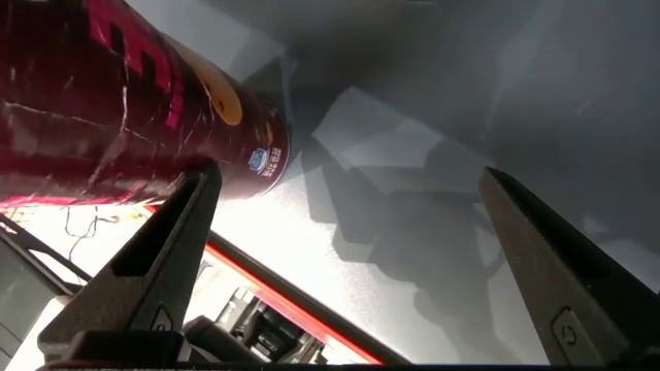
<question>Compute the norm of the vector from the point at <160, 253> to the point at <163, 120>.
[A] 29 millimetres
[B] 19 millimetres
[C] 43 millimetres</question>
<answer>[C]</answer>
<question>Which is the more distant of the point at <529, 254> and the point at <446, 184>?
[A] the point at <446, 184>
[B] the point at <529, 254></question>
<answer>[A]</answer>
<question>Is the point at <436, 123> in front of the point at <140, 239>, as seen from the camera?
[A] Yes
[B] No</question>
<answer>[B]</answer>
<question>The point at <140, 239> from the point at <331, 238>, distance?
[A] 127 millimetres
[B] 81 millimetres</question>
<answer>[A]</answer>
